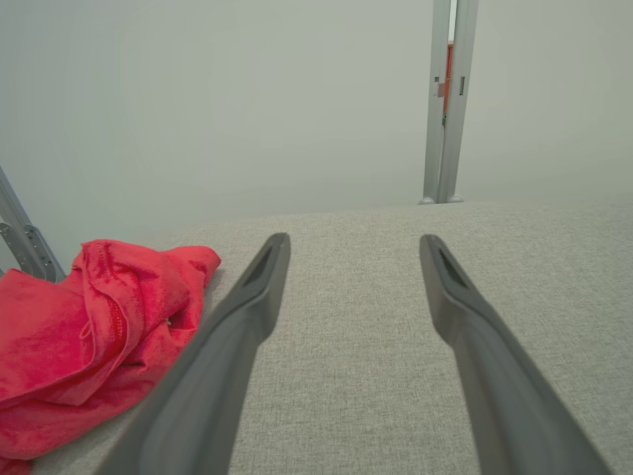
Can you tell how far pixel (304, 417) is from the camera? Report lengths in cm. 20.4
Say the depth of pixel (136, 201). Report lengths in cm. 78.9
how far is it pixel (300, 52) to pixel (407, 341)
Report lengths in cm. 57.0
